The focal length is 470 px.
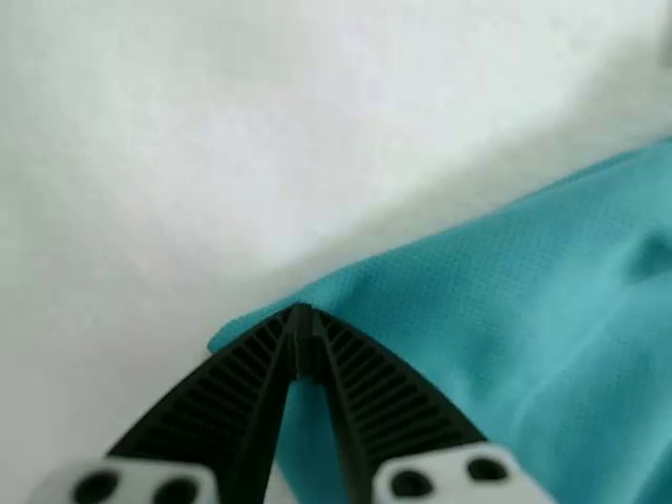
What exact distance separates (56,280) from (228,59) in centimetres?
8.1

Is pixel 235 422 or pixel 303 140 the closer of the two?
pixel 235 422

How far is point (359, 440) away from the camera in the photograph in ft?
0.28

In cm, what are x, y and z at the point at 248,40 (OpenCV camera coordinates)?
(-2.3, -5.5, 12.4)

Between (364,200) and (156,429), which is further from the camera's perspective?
(364,200)

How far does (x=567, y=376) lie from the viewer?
13.9 cm

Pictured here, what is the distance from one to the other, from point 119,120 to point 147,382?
0.08 m

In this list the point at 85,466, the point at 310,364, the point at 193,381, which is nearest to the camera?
the point at 85,466

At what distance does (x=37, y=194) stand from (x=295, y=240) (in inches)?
2.92

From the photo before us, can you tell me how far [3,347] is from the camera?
144mm

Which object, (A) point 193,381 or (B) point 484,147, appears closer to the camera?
(A) point 193,381

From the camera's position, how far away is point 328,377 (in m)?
0.11

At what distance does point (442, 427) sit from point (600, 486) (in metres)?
0.08

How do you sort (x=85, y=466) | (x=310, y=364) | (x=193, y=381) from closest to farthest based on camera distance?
(x=85, y=466), (x=193, y=381), (x=310, y=364)

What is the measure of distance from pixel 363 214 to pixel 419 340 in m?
0.04

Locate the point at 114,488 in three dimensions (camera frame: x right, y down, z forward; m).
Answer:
(-0.034, 0.036, 0.072)

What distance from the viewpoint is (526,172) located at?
0.415ft

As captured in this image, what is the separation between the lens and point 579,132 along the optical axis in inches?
4.87

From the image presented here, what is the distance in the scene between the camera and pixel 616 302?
13.3 centimetres

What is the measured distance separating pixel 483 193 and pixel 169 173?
0.283ft

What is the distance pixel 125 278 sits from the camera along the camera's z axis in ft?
0.45

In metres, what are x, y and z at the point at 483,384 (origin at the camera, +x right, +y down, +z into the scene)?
(0.042, 0.038, 0.136)

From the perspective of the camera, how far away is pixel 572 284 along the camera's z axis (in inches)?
5.02
